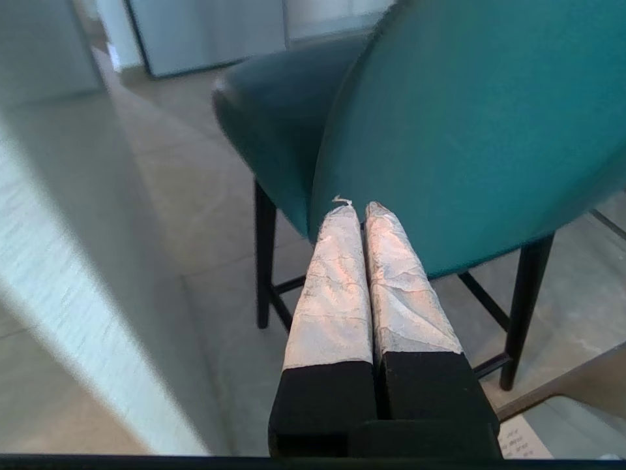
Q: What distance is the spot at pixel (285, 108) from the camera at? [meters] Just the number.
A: 0.477
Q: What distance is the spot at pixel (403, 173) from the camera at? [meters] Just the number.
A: 0.278
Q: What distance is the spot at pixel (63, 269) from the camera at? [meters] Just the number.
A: 0.198
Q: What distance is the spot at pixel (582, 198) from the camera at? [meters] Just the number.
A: 0.350
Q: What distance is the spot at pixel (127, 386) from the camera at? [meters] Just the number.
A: 0.279
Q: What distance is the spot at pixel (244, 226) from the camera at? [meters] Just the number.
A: 1.222
